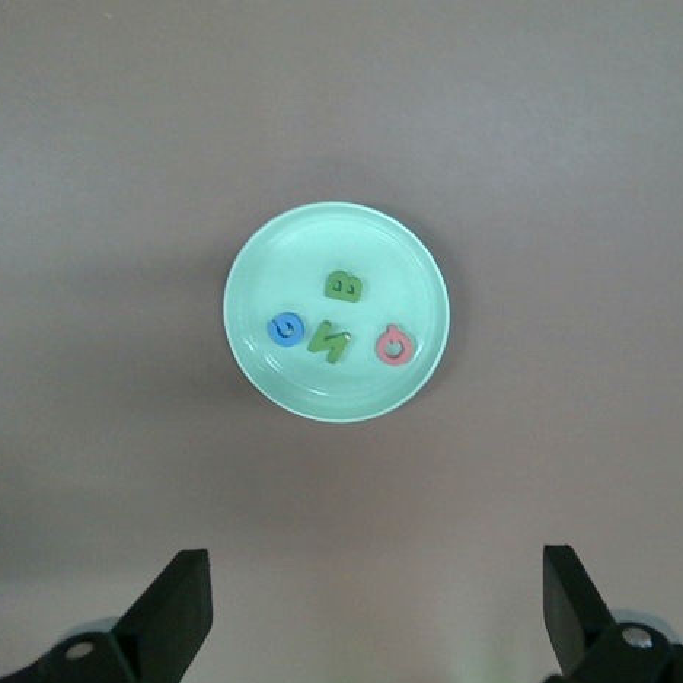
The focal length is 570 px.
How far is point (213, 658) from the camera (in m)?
0.63
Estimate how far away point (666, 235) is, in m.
0.51
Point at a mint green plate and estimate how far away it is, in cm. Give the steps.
Location: (338, 265)
Edge pixels: (224, 312), (449, 312)
Size in pixels = 449 − 224 = 225 px
Physical size ≈ 19.7 cm
Distance from the camera = focal length × physical size / size in pixels = 570 × 19.7 / 225 = 49.9 cm
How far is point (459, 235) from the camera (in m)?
0.50
